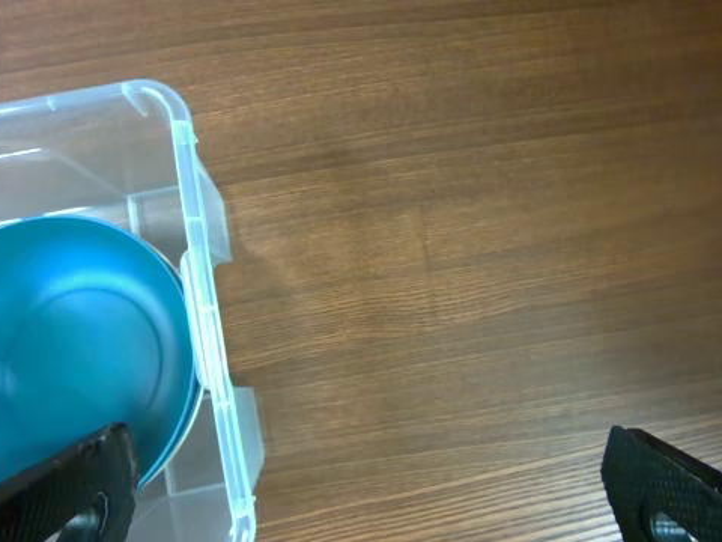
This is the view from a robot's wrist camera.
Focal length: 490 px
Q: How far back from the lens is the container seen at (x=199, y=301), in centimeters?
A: 26.7 centimeters
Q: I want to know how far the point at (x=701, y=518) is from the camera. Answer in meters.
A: 0.067 meters
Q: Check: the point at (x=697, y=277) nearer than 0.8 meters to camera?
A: Yep
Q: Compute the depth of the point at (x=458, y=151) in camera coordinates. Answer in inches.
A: 16.5 inches
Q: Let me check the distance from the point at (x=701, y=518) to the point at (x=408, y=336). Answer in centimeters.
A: 32.8 centimeters
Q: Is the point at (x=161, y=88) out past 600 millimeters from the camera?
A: Nope
